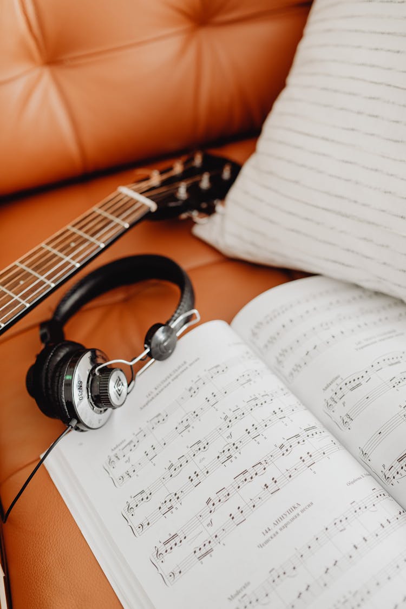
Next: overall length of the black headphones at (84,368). 6.5 inches.
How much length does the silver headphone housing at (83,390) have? 2.5 inches.
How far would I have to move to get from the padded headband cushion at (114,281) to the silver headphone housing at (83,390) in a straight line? 6.4 inches.
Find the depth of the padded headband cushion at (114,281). 25.0 inches.
